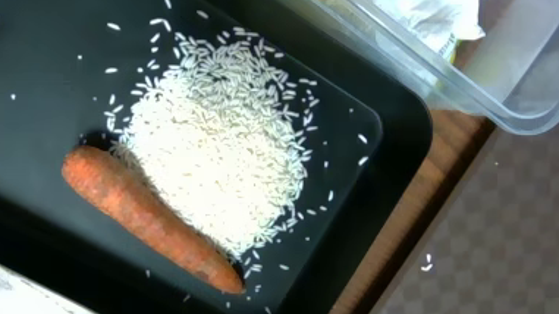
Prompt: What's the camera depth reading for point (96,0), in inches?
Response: 10.3 inches.

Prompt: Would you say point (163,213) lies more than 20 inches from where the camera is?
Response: Nope.

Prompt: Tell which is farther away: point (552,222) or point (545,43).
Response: Point (552,222).

